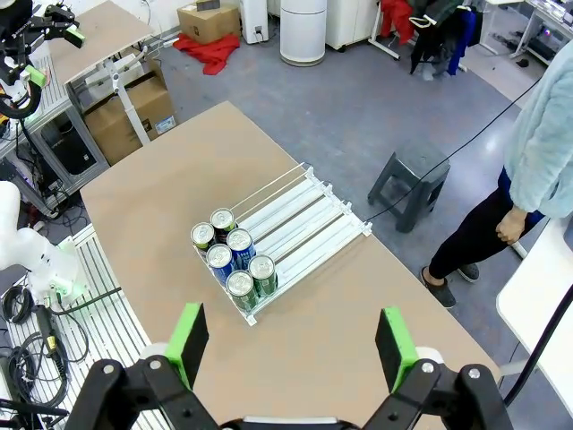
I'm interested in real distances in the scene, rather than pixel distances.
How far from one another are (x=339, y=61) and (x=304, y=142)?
108.3 cm

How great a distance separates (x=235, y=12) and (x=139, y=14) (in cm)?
103.0

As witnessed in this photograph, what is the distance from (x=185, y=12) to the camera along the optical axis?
2601mm

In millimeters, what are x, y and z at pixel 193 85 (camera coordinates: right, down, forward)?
(-771, -1175, 2476)

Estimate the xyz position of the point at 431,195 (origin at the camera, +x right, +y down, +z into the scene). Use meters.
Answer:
(0.828, -0.165, 1.698)

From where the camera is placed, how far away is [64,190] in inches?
70.49

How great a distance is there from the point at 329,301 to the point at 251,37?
275.7 centimetres

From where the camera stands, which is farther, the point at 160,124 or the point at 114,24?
the point at 160,124

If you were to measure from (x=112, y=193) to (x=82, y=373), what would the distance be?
55.7 centimetres

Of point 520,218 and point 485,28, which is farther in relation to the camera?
point 485,28

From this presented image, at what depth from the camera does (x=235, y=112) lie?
1.039 meters

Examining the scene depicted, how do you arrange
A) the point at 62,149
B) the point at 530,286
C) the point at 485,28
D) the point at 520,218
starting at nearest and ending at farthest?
the point at 530,286 → the point at 520,218 → the point at 62,149 → the point at 485,28

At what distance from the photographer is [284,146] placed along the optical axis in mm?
2118

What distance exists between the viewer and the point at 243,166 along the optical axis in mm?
921

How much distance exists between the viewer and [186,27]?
9.029ft

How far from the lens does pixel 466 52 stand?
112.05 inches

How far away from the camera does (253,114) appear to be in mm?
2267
